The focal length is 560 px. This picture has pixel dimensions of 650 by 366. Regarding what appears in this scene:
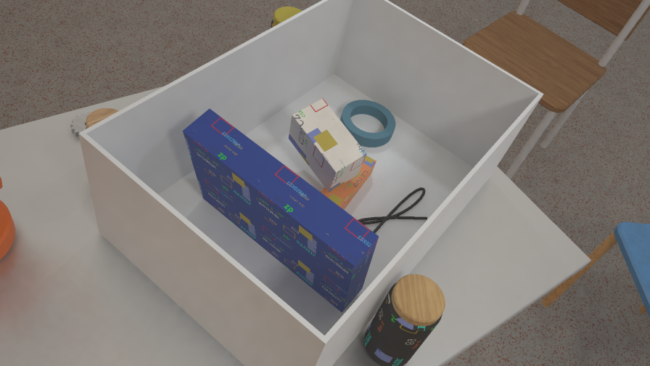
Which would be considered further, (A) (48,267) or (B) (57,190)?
(B) (57,190)

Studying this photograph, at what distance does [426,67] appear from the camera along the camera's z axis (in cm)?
104.8

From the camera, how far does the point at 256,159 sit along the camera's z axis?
2.450 ft

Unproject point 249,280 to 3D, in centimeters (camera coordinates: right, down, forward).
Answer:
(-8.4, 10.8, 61.5)

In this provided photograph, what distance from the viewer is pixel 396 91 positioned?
44.30 inches

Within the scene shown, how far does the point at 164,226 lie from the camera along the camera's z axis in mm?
683

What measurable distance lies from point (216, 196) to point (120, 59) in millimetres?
1677

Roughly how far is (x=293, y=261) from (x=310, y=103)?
1.341 ft

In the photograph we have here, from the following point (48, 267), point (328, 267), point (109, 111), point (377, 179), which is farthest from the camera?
point (377, 179)

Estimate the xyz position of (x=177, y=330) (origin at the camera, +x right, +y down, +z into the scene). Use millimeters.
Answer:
(-208, 207, 788)

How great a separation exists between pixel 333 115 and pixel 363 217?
0.619ft

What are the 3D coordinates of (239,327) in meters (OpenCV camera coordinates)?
(-0.108, 0.184, 0.709)

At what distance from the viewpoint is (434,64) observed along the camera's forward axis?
1033 millimetres

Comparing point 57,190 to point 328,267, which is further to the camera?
point 57,190

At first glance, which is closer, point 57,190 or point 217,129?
point 217,129

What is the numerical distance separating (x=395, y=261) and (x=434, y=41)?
50.1 centimetres

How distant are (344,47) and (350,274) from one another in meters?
0.59

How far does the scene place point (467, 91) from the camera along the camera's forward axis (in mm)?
1020

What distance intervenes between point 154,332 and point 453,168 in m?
0.63

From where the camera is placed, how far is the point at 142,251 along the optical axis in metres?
0.78

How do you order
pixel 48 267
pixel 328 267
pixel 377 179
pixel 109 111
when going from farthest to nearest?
pixel 377 179 > pixel 109 111 > pixel 48 267 > pixel 328 267

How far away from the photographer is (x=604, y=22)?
204.9 cm

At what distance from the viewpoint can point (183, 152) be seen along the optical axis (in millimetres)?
909
